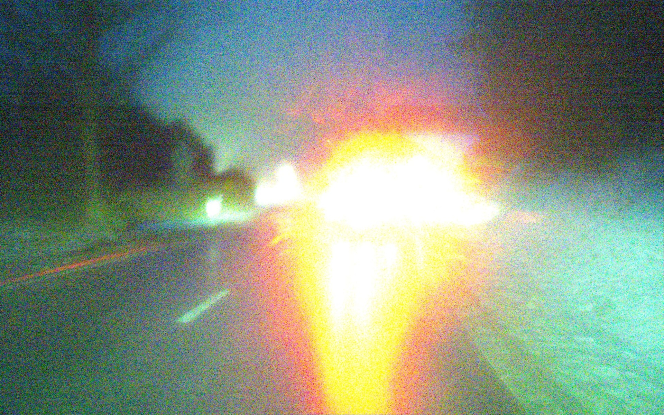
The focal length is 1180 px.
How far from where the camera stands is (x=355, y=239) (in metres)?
32.6

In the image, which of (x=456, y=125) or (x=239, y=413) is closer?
(x=239, y=413)

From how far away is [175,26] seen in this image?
36.9 metres

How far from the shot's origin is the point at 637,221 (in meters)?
20.0

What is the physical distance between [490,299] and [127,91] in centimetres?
2301

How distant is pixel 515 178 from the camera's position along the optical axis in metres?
65.4

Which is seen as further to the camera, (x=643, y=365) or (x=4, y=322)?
(x=4, y=322)

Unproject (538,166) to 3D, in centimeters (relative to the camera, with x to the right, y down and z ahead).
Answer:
(947, -165, 5377)

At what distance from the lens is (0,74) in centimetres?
3058

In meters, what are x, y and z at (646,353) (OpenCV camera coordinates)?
(3.07, 1.45, 11.50)

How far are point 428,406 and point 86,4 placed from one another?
23.3 metres

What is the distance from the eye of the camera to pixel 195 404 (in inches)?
328

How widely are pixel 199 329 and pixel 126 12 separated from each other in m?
18.2

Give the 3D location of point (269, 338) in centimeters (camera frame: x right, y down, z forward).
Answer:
(-58, 130, 1153)

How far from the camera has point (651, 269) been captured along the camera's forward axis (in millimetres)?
16498

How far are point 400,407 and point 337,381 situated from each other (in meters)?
1.08

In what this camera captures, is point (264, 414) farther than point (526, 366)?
No

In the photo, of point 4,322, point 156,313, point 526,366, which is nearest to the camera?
point 526,366

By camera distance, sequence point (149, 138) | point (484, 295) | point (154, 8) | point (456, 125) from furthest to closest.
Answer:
point (149, 138) > point (456, 125) > point (154, 8) > point (484, 295)

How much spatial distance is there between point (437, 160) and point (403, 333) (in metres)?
62.0

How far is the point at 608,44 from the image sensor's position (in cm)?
2904

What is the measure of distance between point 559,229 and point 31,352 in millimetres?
18833

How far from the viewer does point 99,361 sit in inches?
399
